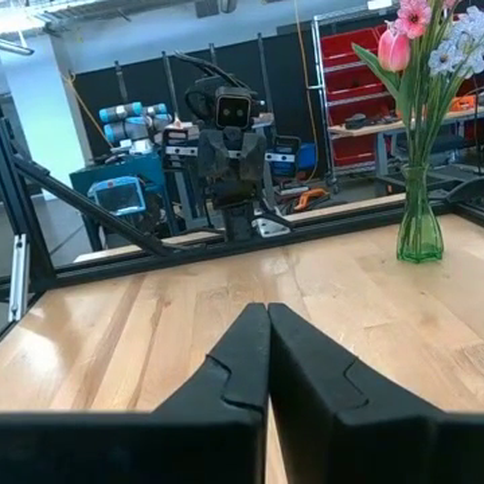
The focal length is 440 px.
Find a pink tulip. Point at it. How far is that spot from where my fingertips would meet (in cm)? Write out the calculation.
Where the fingertips would meet: at (269, 319), depth ~ 10.9 cm
Pink tulip: at (394, 47), depth ~ 46.5 cm
Ahead = object depth - fingertip depth = 46.5 - 10.9 = 35.6 cm
Right of the fingertips ~ 16.9 cm
Down from the fingertips ~ -23.1 cm
Straight-line distance = sqrt(ahead**2 + right**2 + down**2) = sqrt(35.6**2 + 16.9**2 + (-23.1)**2) = 45.7 cm
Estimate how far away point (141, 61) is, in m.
4.701
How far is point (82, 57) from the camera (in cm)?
488.1
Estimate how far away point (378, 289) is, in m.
0.533
